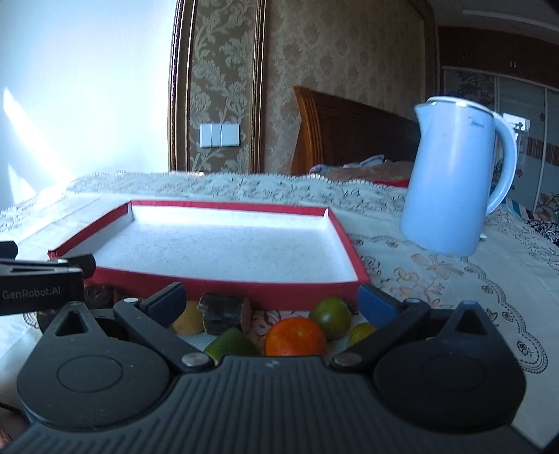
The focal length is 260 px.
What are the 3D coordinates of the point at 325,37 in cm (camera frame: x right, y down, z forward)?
(31.4, -106.4, 121.5)

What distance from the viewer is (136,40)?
689 mm

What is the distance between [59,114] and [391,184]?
1.470 meters

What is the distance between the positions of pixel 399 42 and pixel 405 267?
2339 mm

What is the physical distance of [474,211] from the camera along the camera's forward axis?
0.983 feet

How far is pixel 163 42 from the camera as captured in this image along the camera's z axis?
2.417ft

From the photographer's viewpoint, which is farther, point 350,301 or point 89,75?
point 89,75

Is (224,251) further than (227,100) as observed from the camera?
No

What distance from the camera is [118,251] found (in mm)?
291

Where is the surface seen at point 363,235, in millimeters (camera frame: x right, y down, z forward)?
(139, 21, 373)

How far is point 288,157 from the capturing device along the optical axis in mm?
1314

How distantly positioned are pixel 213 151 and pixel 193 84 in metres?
0.283

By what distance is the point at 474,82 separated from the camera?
88.27 inches

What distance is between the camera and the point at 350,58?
1.388 meters

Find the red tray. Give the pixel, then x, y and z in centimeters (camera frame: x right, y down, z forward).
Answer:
[233,253], at (-4.5, 3.9, 30.7)

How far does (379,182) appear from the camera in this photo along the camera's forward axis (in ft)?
3.730

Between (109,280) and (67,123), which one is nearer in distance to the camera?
(109,280)

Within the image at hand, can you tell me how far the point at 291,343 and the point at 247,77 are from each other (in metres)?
1.082
